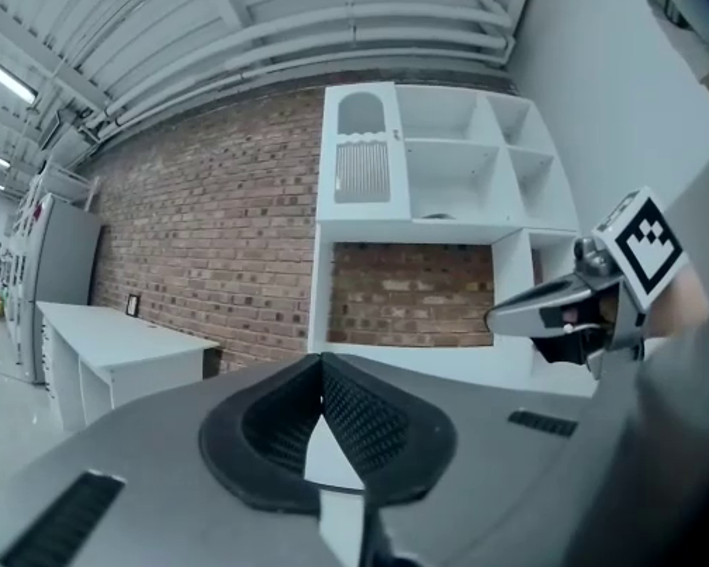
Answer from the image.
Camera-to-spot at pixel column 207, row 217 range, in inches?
41.0 inches
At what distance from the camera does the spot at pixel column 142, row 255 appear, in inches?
41.6 inches
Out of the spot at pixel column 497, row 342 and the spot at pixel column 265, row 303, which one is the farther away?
the spot at pixel column 265, row 303
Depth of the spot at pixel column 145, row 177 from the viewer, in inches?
44.0 inches
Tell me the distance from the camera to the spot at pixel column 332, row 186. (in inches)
26.2 inches
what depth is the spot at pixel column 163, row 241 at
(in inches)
41.4 inches
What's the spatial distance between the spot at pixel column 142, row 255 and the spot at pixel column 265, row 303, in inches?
42.6 inches
